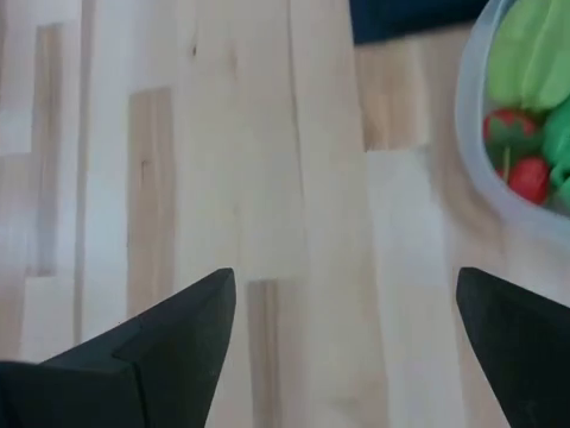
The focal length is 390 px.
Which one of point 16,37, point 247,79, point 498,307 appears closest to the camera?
point 498,307

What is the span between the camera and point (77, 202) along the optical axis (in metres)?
0.307

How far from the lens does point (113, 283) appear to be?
11.42 inches

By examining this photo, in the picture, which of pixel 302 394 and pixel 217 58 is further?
pixel 217 58

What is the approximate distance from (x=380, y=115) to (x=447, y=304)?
13.2 cm

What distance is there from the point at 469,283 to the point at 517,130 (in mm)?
154

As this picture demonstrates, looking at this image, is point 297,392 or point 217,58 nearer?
point 297,392

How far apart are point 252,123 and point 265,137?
0.050 feet

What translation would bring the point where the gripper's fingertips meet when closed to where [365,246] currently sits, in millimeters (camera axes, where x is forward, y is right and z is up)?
(142, 35, -2)

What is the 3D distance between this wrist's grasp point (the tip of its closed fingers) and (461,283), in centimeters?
3.1

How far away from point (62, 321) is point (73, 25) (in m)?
0.241

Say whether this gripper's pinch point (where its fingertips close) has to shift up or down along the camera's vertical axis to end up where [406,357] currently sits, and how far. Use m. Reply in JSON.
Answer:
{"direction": "down", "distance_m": 0.070}

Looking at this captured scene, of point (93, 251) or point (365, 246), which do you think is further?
point (93, 251)

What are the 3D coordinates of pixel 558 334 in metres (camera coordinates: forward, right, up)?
(0.065, 0.049, -0.021)

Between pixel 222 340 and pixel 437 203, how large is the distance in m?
0.191

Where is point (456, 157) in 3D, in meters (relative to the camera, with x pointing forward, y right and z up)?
(0.245, 0.112, 0.037)

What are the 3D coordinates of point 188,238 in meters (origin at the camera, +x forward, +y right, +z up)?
(0.281, -0.069, -0.017)

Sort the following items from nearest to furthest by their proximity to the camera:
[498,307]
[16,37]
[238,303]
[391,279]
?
[498,307]
[391,279]
[238,303]
[16,37]

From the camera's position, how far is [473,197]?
0.239 m

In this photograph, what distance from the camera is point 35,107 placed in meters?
0.331

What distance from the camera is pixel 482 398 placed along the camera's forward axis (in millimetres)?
221

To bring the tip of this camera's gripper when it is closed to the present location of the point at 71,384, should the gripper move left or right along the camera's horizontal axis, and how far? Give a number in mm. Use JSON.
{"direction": "left", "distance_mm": 43}

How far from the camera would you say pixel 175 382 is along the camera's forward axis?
0.071m

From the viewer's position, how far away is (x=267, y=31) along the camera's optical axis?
0.953 ft

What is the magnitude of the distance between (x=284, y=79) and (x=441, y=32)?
0.373 ft

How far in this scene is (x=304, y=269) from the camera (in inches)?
10.15

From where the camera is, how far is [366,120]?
0.861ft
